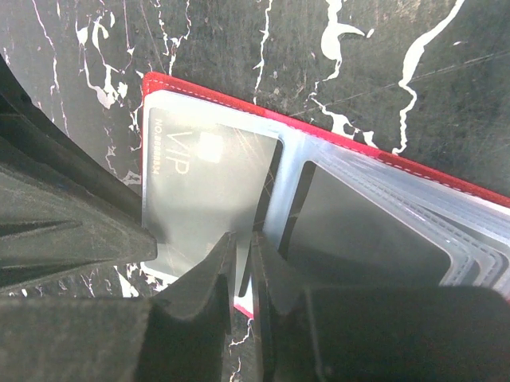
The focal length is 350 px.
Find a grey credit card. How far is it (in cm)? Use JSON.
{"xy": [210, 161], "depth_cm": 13.9}
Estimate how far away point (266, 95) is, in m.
0.129
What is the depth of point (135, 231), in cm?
14.6
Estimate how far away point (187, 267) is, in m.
0.166
